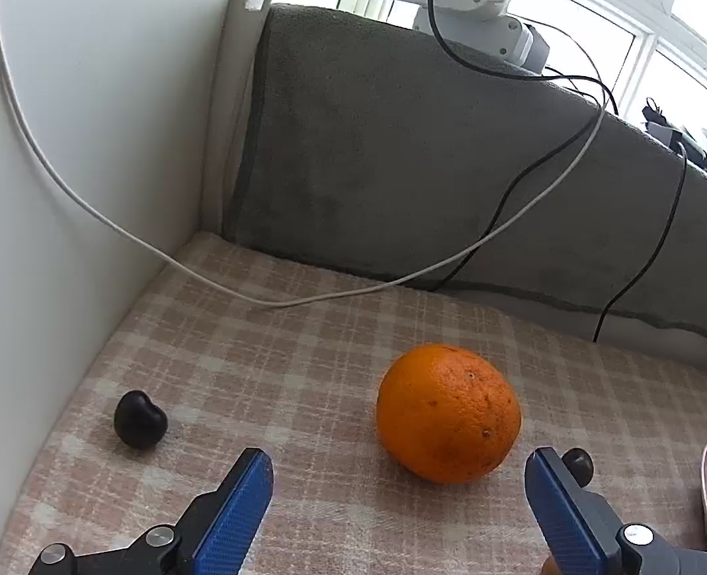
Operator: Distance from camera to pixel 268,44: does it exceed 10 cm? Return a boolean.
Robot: True
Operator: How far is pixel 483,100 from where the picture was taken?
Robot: 26.1 cm.
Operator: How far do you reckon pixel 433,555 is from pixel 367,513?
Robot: 3.7 cm.
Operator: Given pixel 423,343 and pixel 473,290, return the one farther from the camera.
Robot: Pixel 473,290.
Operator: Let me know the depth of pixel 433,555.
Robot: 15.3 cm.
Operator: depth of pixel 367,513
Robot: 16.6 cm.
